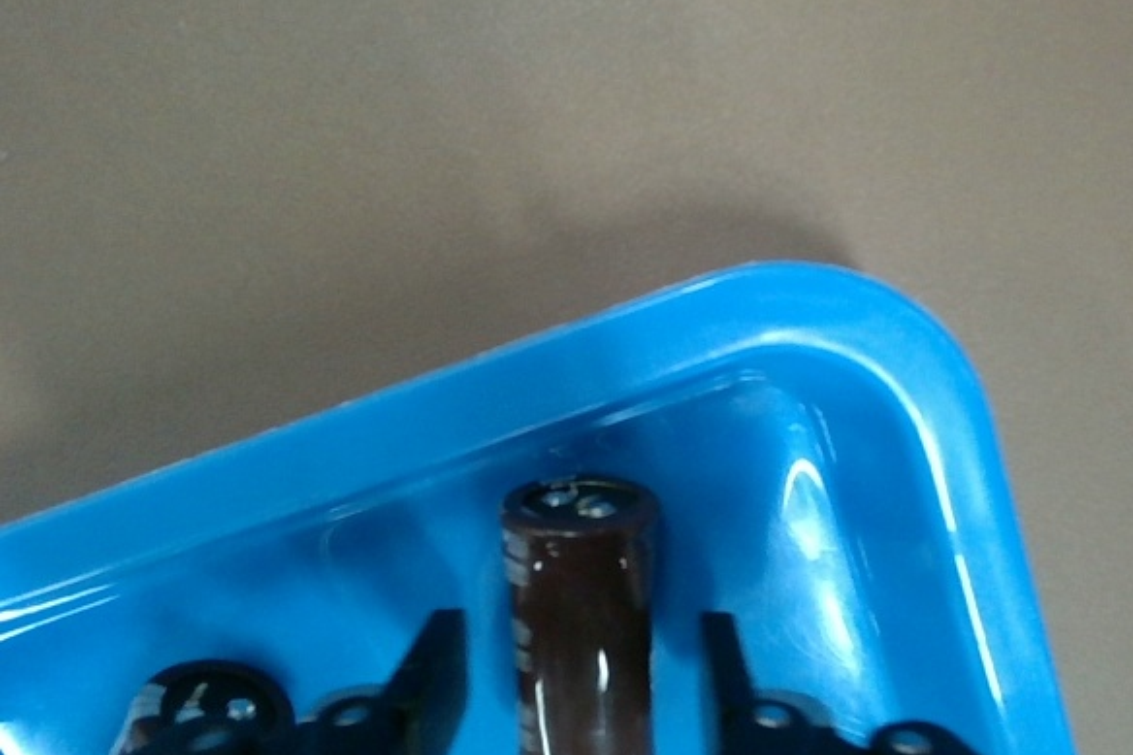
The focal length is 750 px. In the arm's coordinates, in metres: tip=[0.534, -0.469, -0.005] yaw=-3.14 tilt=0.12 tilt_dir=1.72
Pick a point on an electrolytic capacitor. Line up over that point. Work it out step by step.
Electrolytic capacitor: at (579, 651)
Spot straight below the gripper: (579, 680)
Error right in the picture ≈ 0.002 m
Error up in the picture ≈ 0.026 m
Picture right, in the arm's axes = (cos(yaw), sin(yaw)) = (cos(-3.14), sin(-3.14)) = (-1.000, -0.002)
Picture up, in the arm's axes = (-sin(yaw), cos(yaw)) = (0.002, -1.000)
Move = error right × picture right + error up × picture up = 0.002 × (-1.000, -0.002) + 0.026 × (0.002, -1.000) = (-0.002, -0.026) m
New position = tip + move = (0.534, -0.469) + (-0.002, -0.026) = (0.532, -0.495) m
Length of the move = √((-0.002)² + (-0.026)²) = 0.026 m
Lined up already (within 0.02 m)? 0.026 ≥ 0.02, so no
